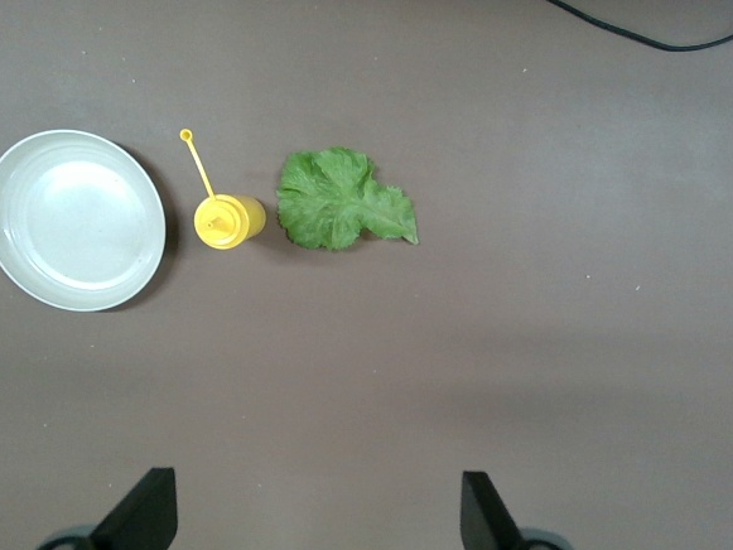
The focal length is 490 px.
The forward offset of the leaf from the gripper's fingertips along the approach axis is 40.7cm.
